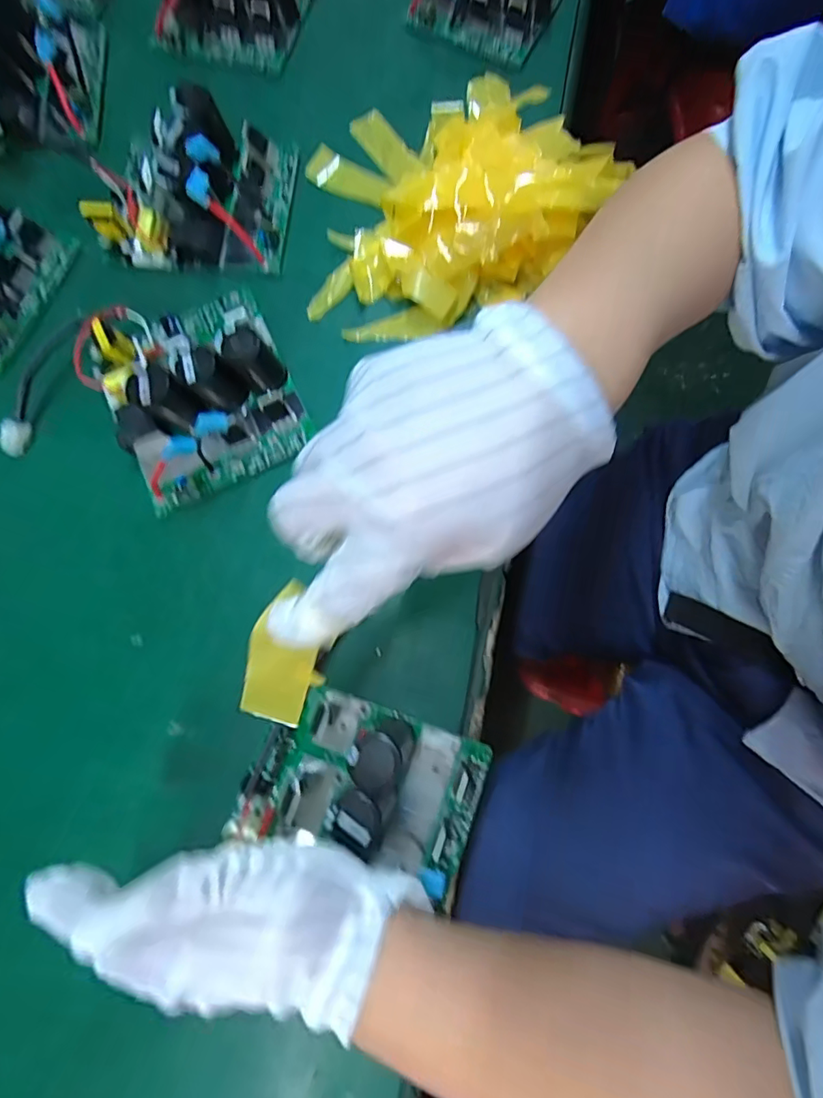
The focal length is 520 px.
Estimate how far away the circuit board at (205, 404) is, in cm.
35.9
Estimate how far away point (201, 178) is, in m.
0.37
